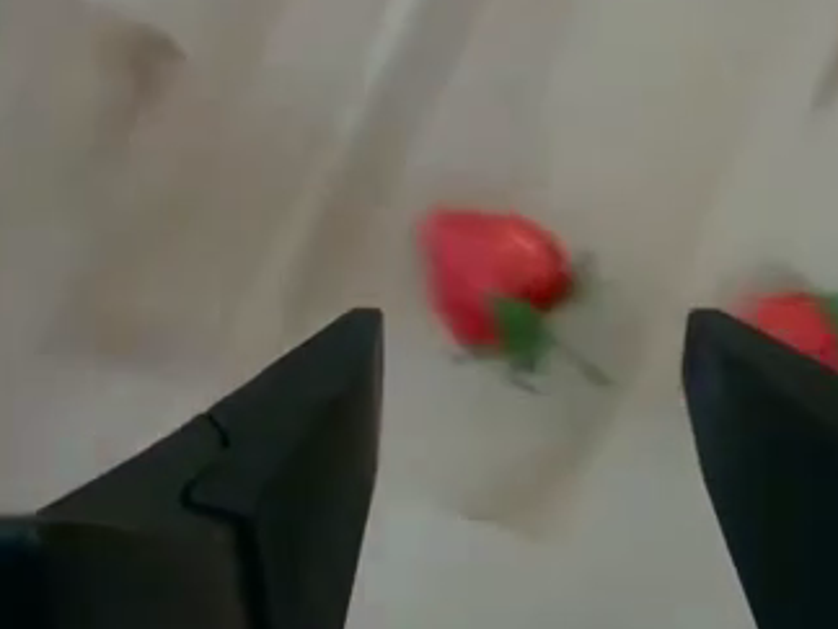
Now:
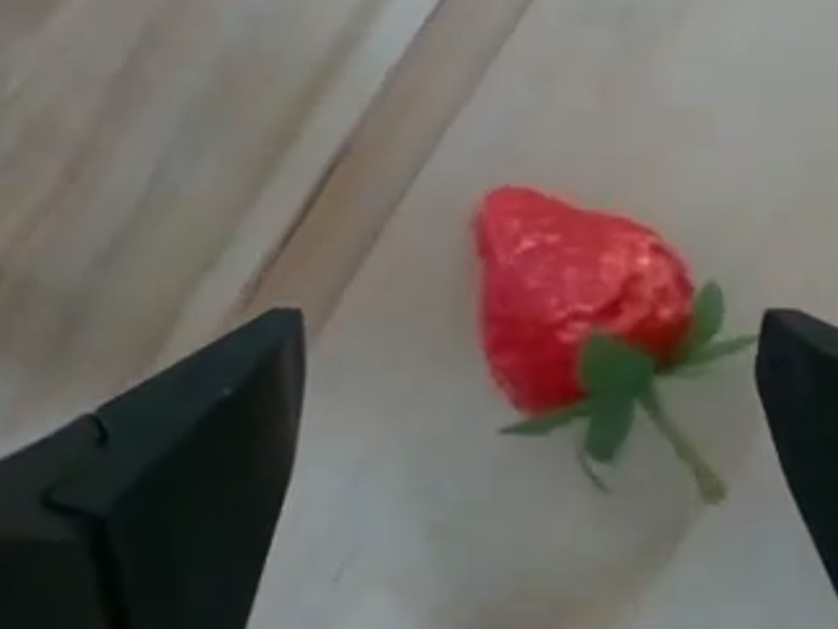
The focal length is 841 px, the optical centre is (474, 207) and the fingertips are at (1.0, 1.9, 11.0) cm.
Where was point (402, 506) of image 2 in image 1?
[400, 422]
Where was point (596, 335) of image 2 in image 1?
[496, 289]
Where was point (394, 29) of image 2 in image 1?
[350, 119]
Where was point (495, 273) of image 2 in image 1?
[434, 263]
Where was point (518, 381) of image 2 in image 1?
[458, 329]
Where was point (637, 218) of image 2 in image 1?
[522, 212]
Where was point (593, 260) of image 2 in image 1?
[490, 243]
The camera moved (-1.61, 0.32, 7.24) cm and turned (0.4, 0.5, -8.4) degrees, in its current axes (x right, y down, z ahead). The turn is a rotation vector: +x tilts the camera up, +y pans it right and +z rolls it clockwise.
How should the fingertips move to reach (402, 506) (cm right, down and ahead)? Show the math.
Match in image 1: (400, 422)
Lens distortion: small
Corrected for the turn = (400, 422) rotated by (-0.4, -0.5, 8.4) degrees = (361, 415)
Parallax in y = 415 - 506 = -91 px
Pixels from centre = 415 - 207 = 208 px
Depth = (focal length · move down - pixels from centre · move ahead) / parallax = (841 · 0.32 - 208 · 7.24) / (-91) = (269.12 - 1505.92) / (-91) = -1236.8 / (-91) = 13.6 cm
Right of the camera = (x - centre x) · depth / focal length = (402 - 474) · 13.6 / 841 = -1.2 cm
Down from the camera = (y - centre y) · depth / focal length = (506 - 207) · 13.6 / 841 = 4.8 cm
From the fingertips = (right, down, depth) - fingertips = (-1.2, 4.8, 13.6) - (1.0, 1.9, 11.0) = (-2.2, 2.9, 2.6) cm
Between the fingers? no
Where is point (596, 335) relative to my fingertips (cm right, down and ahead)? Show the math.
Match in image 1: (496, 289)
Lens distortion: small
Corrected for the turn = (496, 289) rotated by (-0.4, -0.5, 8.4) degrees = (476, 297)
Parallax in x = 476 - 596 = -120 px
Pixels from centre = 476 - 474 = 2 px
Depth = (focal length · move right - pixels from centre · move ahead) / parallax = (841 · (-1.61) - 2 · 7.24) / (-120) = (-1354.01 - 14.48) / (-120) = -1368.49 / (-120) = 11.4 cm
Right of the camera = (x - centre x) · depth / focal length = (596 - 474) · 11.4 / 841 = 1.7 cm
Down from the camera = (y - centre y) · depth / focal length = (335 - 207) · 11.4 / 841 = 1.7 cm
From the fingertips = (right, down, depth) - fingertips = (1.7, 1.7, 11.4) - (1.0, 1.9, 11.0) = (0.7, -0.2, 0.4) cm
Between the fingers? yes
